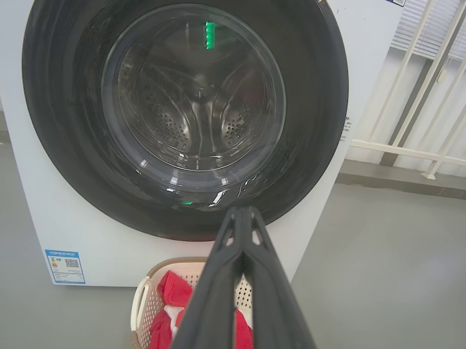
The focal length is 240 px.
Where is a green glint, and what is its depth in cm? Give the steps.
Pixel: (210, 35)
Edge pixels: (210, 22), (211, 48)
Size in the image = sqrt((211 - 210)**2 + (48 - 22)**2) = 26 px
Physical size ~ 3.5 cm
Distance = focal length * physical size / size in the image = 240 * 3.5 / 26 = 32.3 cm
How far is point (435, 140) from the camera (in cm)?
149.7
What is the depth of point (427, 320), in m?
0.642
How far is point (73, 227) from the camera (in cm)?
46.9
